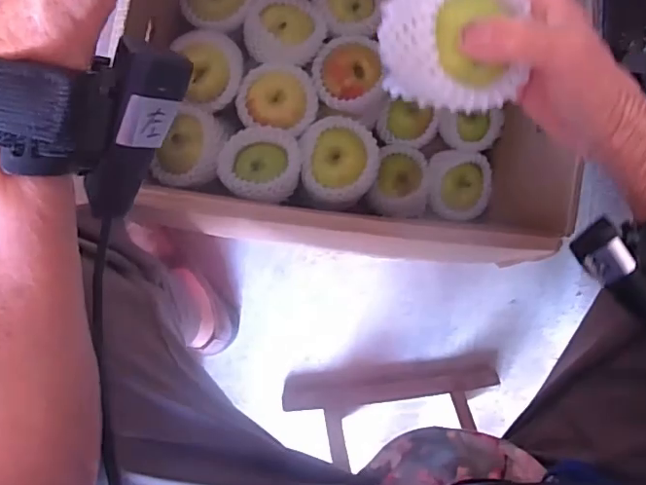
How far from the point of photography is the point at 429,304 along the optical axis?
2.384ft

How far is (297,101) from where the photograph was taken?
0.59m

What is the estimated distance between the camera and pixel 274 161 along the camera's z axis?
22.56 inches

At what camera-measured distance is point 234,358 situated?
2.347 ft

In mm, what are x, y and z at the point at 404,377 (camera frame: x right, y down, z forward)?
(97, 166, 717)

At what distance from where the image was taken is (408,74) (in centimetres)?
28.2

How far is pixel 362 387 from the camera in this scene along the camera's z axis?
70.9 cm

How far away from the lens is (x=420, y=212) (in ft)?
2.19

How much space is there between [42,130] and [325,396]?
0.59 metres

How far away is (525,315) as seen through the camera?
0.74 m

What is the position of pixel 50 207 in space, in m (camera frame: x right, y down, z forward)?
(-0.095, -0.010, 0.192)

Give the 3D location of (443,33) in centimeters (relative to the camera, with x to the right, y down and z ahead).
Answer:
(5.6, -9.9, 26.6)

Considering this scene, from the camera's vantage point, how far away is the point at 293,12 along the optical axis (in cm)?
57.8
